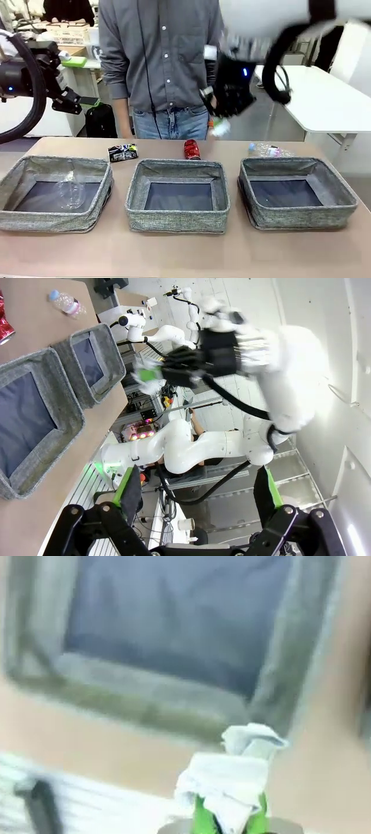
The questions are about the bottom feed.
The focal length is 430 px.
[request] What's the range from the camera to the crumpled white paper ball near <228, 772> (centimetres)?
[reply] approximately 15.2 centimetres
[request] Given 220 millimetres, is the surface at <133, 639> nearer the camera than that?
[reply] no
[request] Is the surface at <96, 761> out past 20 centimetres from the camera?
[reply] yes
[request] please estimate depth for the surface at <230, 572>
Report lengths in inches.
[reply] approximately 15.9 inches
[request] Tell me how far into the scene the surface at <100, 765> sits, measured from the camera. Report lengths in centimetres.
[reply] approximately 50.5 centimetres
